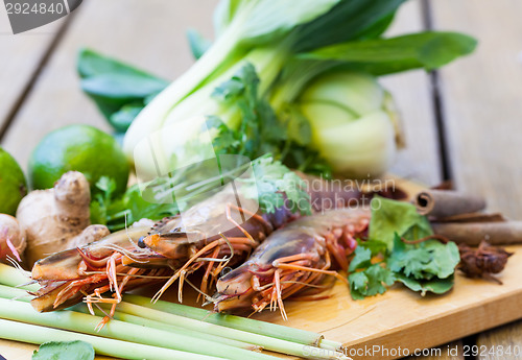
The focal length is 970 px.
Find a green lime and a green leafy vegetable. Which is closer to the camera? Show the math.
Green lime: at (78, 158), depth: about 53.2 cm
Green leafy vegetable: at (398, 52), depth: about 61.7 cm
Compare the depths: 53.2 < 61.7
Answer: green lime
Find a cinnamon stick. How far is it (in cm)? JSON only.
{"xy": [447, 202], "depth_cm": 54.7}
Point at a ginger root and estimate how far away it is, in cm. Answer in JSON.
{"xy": [57, 217], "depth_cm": 49.6}
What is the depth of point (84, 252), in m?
0.45
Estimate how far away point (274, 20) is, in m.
0.60
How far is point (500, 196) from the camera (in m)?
0.63
